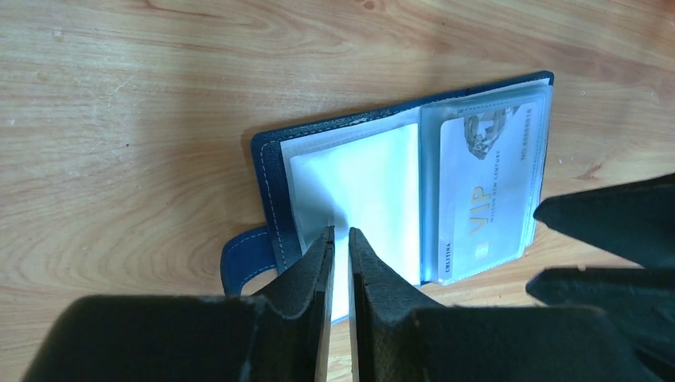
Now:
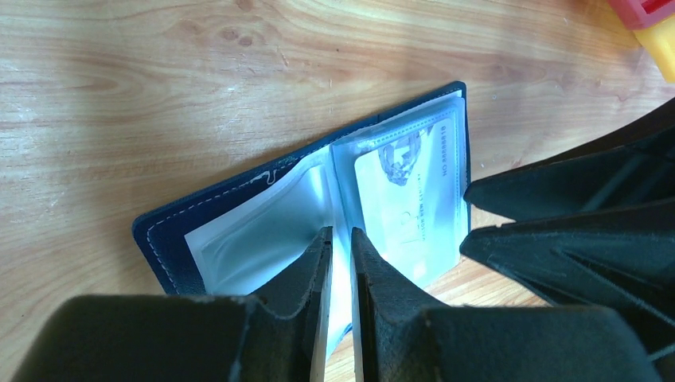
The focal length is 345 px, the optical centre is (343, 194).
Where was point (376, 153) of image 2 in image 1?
[462, 120]
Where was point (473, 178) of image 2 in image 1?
[547, 175]
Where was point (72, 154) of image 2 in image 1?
[226, 78]
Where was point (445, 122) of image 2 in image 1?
[531, 106]
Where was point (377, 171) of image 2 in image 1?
[460, 138]
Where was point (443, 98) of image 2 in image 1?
[532, 83]
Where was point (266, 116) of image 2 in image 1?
[374, 73]
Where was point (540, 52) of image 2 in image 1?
[640, 55]
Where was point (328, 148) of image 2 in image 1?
[418, 109]
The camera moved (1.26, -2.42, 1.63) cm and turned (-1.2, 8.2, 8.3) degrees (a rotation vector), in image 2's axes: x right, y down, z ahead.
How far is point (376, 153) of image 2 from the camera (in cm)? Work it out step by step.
Same point in image 1: (462, 120)
Lens distortion: small
Corrected for the turn = (462, 120) rotated by (1.2, -8.2, -8.3) degrees = (398, 103)
Parallax in y = 103 - 153 = -50 px
Pixels from centre = 103 - 194 = -91 px
Depth = (focal length * move down - pixels from centre * move ahead) / parallax = (345 * (-2.42) - (-91) * 1.63) / (-50) = (-834.9 - (-148.33)) / (-50) = -686.57 / (-50) = 13.7 cm
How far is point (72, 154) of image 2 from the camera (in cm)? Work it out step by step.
Same point in image 1: (226, 78)
Lens distortion: small
Corrected for the turn = (226, 78) rotated by (1.2, -8.2, -8.3) degrees = (149, 85)
Parallax in x = 149 - 72 = 77 px
Pixels from centre = 149 - 343 = -194 px
Depth = (focal length * move right - pixels from centre * move ahead) / parallax = (345 * 1.26 - (-194) * 1.63) / 77 = (434.7 - (-316.22)) / 77 = 750.92 / 77 = 9.8 cm
